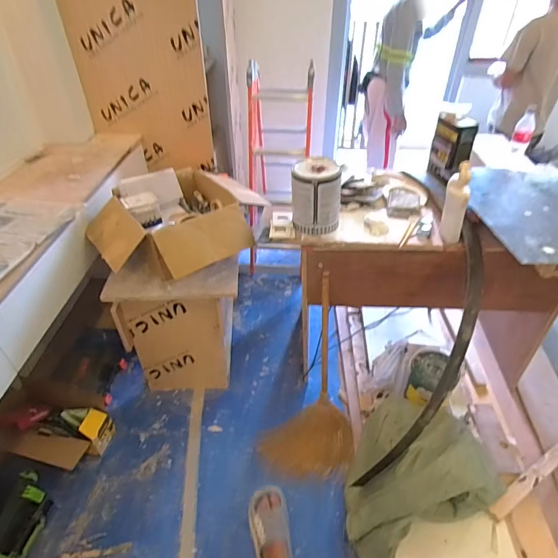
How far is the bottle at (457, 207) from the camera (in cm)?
121.0
